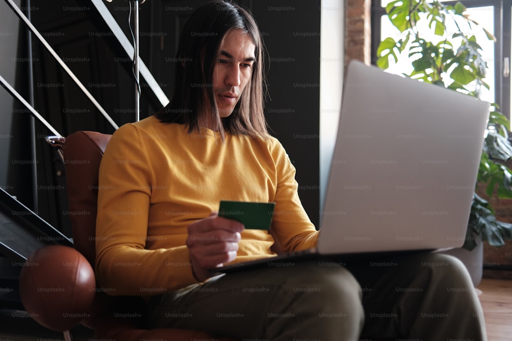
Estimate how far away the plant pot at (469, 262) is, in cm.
243.6
